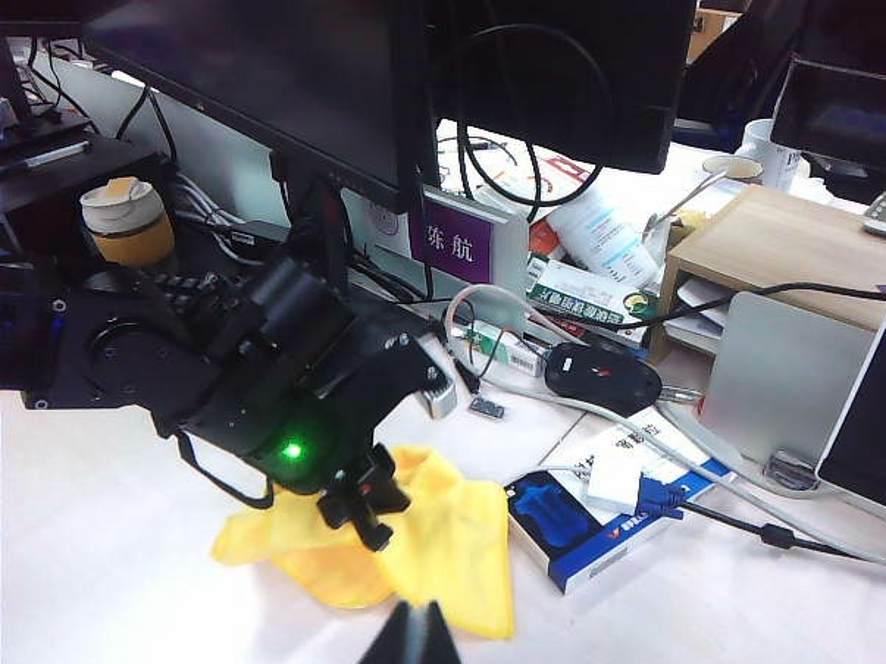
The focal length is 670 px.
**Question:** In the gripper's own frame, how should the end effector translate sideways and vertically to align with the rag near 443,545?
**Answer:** Left 24 millimeters, then down 303 millimeters

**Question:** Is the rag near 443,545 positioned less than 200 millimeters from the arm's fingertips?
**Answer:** No

